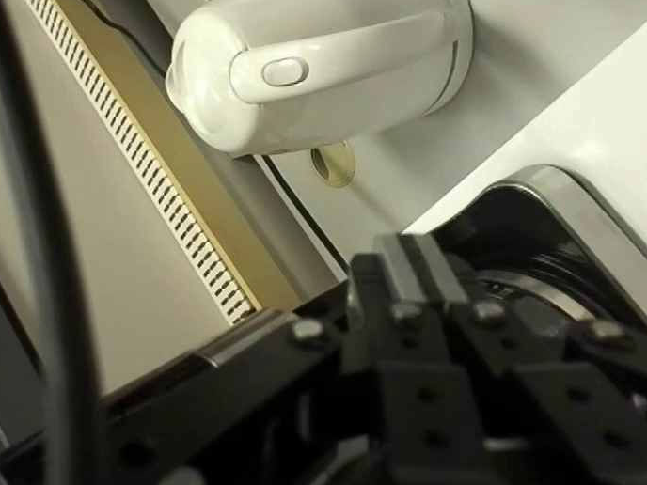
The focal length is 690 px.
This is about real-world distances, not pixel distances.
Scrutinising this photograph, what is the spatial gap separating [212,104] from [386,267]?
0.371 metres

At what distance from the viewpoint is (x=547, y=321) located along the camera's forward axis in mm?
372

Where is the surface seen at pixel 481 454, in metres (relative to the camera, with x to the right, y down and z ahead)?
(0.019, 0.026, 0.089)

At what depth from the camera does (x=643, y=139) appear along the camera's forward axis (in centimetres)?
40.6

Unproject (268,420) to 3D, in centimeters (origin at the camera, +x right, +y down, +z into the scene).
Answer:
(-0.9, 2.7, 10.6)

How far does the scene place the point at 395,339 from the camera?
4.81 inches

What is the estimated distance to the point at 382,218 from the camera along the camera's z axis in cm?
77.2

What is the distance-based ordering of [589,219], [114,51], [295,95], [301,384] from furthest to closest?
1. [114,51]
2. [295,95]
3. [589,219]
4. [301,384]

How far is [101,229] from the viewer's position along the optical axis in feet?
2.455

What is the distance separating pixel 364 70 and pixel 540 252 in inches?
6.40

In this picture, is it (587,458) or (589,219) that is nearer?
(587,458)

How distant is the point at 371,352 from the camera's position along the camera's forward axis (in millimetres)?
122

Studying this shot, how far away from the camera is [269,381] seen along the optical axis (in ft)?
0.352

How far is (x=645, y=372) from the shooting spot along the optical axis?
11.6cm

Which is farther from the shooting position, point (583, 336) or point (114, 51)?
point (114, 51)

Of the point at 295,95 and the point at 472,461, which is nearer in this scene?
the point at 472,461

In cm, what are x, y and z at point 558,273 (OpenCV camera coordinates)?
(13.1, 1.7, 39.9)

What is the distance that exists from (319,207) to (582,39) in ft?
1.199

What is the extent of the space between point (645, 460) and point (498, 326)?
0.043m

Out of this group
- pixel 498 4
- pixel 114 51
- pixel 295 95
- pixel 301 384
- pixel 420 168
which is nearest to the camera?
pixel 301 384

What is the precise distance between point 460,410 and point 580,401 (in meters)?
0.018

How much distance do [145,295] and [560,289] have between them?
47.1 centimetres

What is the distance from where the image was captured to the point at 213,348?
279 mm
